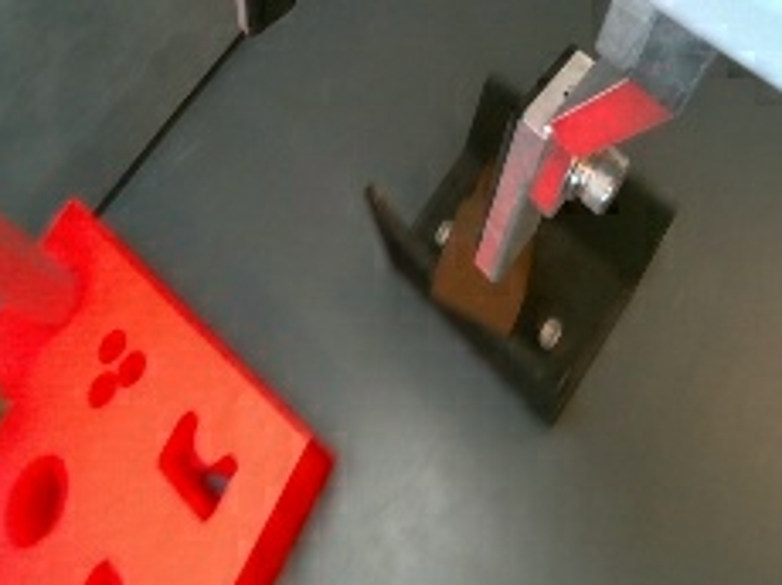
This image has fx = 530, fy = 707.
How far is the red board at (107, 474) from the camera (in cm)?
31.2
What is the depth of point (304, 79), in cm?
42.1
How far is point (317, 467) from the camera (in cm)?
29.6
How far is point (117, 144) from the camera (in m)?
0.43
